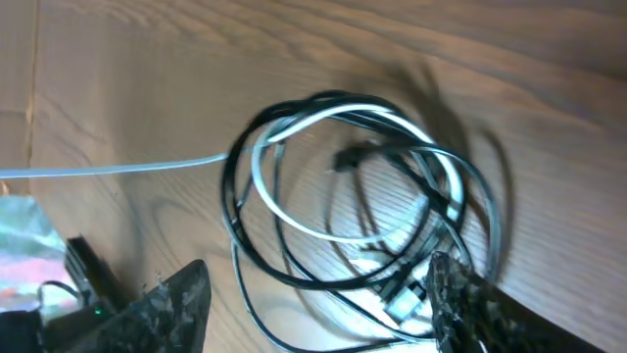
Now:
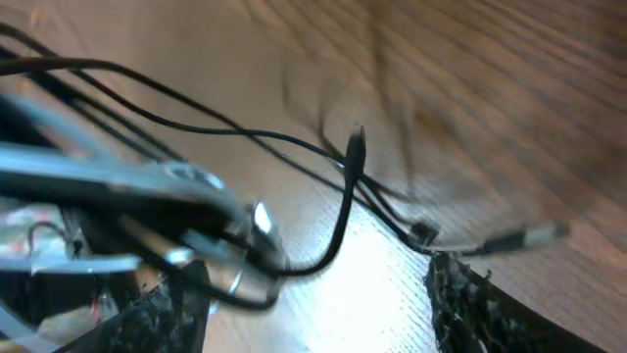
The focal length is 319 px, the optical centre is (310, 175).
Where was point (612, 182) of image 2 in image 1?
[469, 24]
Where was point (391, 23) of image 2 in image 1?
out of view
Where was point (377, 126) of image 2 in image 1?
[290, 69]
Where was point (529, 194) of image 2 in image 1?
[415, 66]
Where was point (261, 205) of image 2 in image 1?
hidden
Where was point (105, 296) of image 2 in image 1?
hidden
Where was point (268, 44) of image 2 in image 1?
[198, 46]
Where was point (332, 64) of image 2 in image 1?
[246, 37]
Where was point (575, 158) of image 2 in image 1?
[437, 19]
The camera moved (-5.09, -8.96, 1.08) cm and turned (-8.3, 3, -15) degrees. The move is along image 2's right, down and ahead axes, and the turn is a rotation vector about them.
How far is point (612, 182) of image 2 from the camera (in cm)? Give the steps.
In image 1: (469, 24)
Lens distortion: small
Corrected for the turn = (469, 24) rotated by (8.3, -3, 15) degrees = (500, 17)
Disparity in y = 17 - 182 = -165 px
Pixels from centre = 17 - 175 = -158 px
Depth = (focal length * move down - pixels from centre * move ahead) / disparity = (319 * (-8.96) - (-158) * 1.08) / (-165) = (-2858.24 - (-170.64)) / (-165) = -2687.6 / (-165) = 16.3 cm
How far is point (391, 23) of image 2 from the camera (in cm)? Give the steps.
In image 1: out of view, so can't triangulate
Estimated depth ~ 22.8 cm
